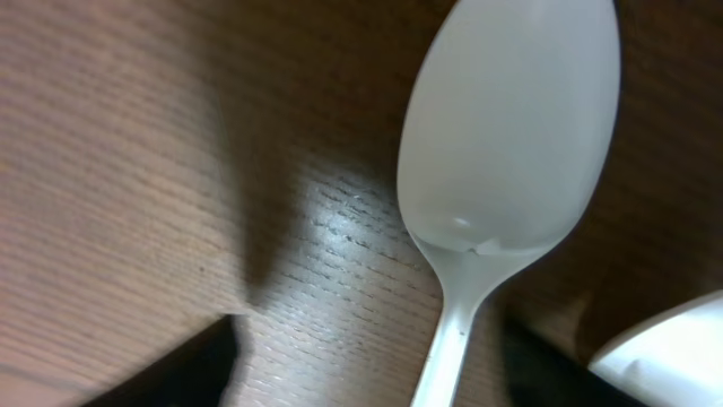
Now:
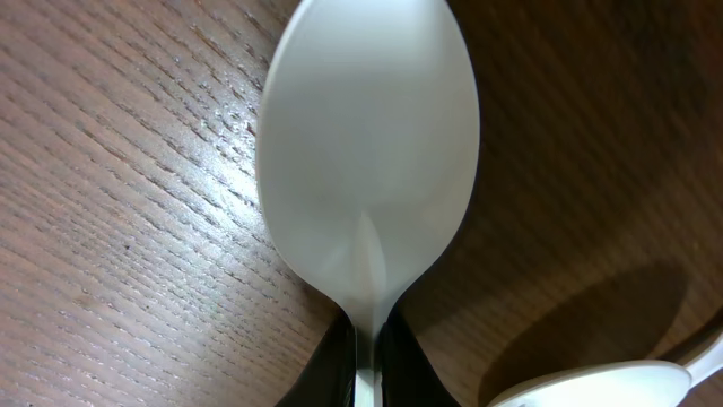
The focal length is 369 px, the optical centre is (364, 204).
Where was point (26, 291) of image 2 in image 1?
[146, 321]
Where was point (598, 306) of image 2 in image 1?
[693, 232]
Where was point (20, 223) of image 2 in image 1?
[125, 266]
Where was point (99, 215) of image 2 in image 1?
[173, 247]
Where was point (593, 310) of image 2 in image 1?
[688, 237]
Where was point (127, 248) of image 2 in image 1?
[201, 270]
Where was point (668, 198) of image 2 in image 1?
out of view
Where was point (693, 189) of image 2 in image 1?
out of view
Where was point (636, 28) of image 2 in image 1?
out of view
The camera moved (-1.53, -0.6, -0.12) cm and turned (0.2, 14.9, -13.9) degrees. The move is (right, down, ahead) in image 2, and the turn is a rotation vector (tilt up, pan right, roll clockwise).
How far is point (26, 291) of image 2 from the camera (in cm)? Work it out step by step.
Same point in image 1: (146, 321)
Lens distortion: small
With the camera's turn undone = (146, 321) rotated by (-0.2, -14.9, 13.9) degrees = (-41, 268)
Parallax in x = -41 − 26 = -67 px
Pixels from centre = -41 − 364 = -405 px
Depth = (focal length × move right − pixels from centre × move ahead) ÷ parallax = (369 × (-1.53) − (-405) × (-0.12)) ÷ (-67) = (-564.57 − 48.6) ÷ (-67) = -613.17 ÷ (-67) = 9.2 cm
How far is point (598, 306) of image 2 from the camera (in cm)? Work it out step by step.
Same point in image 1: (693, 232)
Lens distortion: small
With the camera's turn undone = (693, 232) rotated by (-0.2, -14.9, 13.9) degrees = (538, 284)
Parallax in x = 538 − 598 = -60 px
Pixels from centre = 538 − 364 = 174 px
Depth = (focal length × move right − pixels from centre × move ahead) ÷ parallax = (369 × (-1.53) − 174 × (-0.12)) ÷ (-60) = (-564.57 − (-20.88)) ÷ (-60) = -543.69 ÷ (-60) = 9.1 cm
